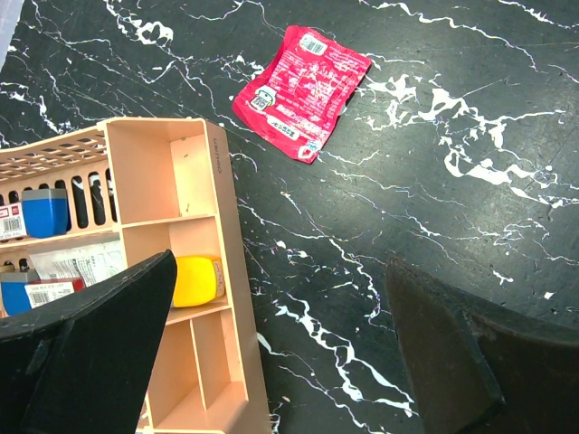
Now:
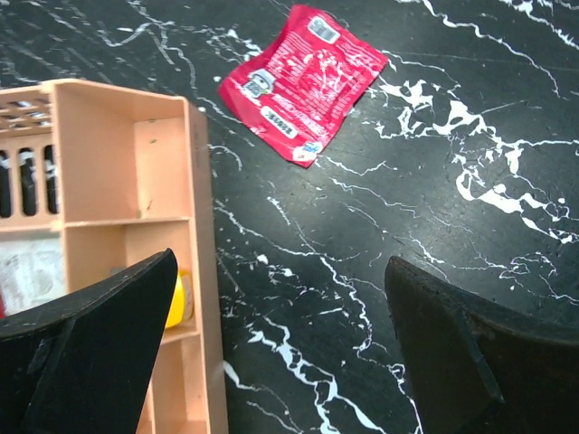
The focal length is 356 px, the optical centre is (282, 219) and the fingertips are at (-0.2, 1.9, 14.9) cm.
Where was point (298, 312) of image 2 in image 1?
[314, 287]
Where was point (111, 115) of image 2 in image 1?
[151, 139]
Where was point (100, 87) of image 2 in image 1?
[140, 120]
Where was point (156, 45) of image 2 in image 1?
[182, 77]
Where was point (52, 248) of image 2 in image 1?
[118, 248]
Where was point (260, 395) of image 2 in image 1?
[289, 360]
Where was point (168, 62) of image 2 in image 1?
[192, 90]
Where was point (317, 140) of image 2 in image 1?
[317, 138]
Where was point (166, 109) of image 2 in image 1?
[191, 129]
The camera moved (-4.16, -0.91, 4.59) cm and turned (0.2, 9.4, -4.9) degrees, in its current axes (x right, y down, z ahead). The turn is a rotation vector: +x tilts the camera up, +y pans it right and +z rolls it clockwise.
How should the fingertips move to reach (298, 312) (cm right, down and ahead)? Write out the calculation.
In image 1: (314, 287)
Lens distortion: small
With the camera's turn undone = (314, 287) rotated by (-0.2, -9.4, 4.9) degrees = (250, 288)
Parallax in x = 250 - 298 = -48 px
Pixels from centre = 250 - 282 = -32 px
Depth = (focal length * move right - pixels from centre * move ahead) / parallax = (356 * (-4.16) - (-32) * 4.59) / (-48) = (-1480.96 - (-146.88)) / (-48) = -1334.08 / (-48) = 27.8 cm
Right of the camera = (x - centre x) * depth / focal length = (298 - 282) * 27.8 / 356 = 1.2 cm
Down from the camera = (y - centre y) * depth / focal length = (312 - 219) * 27.8 / 356 = 7.3 cm
From the fingertips = (right, down, depth) - fingertips = (1.2, 7.3, 27.8) - (-0.2, 1.9, 14.9) = (1.4, 5.4, 12.9) cm
Between the fingers? no
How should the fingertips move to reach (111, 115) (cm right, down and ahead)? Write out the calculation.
In image 1: (151, 139)
Lens distortion: small
With the camera's turn undone = (151, 139) rotated by (-0.2, -9.4, 4.9) degrees = (88, 120)
Parallax in x = 88 - 111 = -23 px
Pixels from centre = 88 - 282 = -194 px
Depth = (focal length * move right - pixels from centre * move ahead) / parallax = (356 * (-4.16) - (-194) * 4.59) / (-23) = (-1480.96 - (-890.46)) / (-23) = -590.5 / (-23) = 25.7 cm
Right of the camera ~ -12.5 cm
Down from the camera ~ -7.6 cm
From the fingertips = (right, down, depth) - fingertips = (-12.5, -7.6, 25.7) - (-0.2, 1.9, 14.9) = (-12.3, -9.5, 10.8) cm
Between the fingers? no
